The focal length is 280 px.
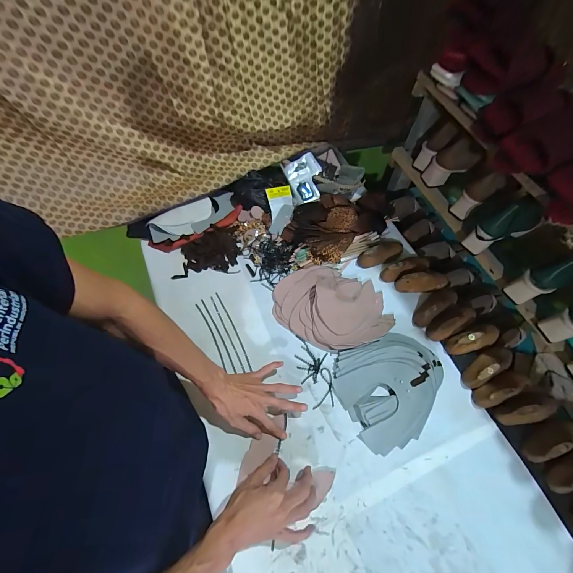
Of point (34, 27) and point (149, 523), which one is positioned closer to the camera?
point (149, 523)

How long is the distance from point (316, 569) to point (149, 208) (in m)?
0.857

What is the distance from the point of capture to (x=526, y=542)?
1.665 ft

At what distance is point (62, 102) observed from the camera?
59.6 cm

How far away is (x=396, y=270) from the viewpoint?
2.357 feet

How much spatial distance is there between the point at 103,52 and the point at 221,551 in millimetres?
892

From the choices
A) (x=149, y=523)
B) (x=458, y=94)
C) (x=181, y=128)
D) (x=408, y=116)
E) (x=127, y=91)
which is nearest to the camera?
(x=149, y=523)

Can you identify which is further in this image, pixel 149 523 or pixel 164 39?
pixel 164 39

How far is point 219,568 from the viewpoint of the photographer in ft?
1.227

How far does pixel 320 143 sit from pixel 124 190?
0.616 metres

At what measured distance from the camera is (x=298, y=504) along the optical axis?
18.44 inches

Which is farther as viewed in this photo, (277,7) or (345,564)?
(277,7)

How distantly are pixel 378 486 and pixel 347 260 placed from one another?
505 mm

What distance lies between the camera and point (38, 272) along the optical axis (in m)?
0.253

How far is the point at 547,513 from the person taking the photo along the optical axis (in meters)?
0.532

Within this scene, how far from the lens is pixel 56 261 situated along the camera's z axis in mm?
281

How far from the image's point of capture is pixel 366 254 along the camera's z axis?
2.419 feet

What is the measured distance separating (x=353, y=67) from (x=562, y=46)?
1.519ft

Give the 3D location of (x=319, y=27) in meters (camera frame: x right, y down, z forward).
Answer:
(0.077, -0.607, 0.649)

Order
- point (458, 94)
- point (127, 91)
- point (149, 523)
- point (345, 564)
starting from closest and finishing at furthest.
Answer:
point (149, 523) < point (345, 564) < point (458, 94) < point (127, 91)

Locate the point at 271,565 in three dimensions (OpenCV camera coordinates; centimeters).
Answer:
(-2.5, 47.0, 49.0)

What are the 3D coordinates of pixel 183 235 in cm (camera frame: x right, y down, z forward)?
(-28.2, -14.0, 77.5)

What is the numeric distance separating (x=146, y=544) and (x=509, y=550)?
59.9 cm
